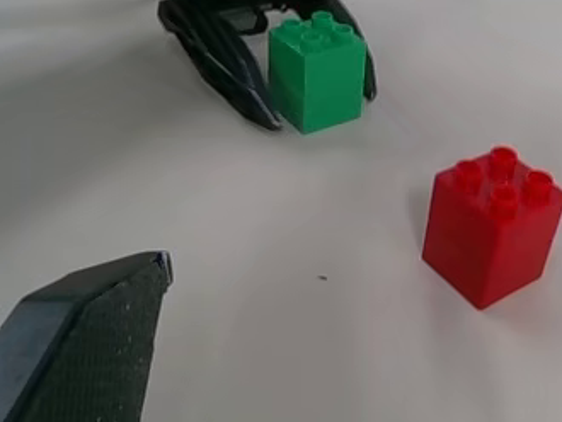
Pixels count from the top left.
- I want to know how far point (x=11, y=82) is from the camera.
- 34.0 cm
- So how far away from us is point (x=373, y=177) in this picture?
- 28.2 cm
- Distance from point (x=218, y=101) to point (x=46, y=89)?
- 8.1 cm
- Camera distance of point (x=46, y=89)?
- 33.6 cm
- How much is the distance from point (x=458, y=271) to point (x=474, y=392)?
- 4.4 cm
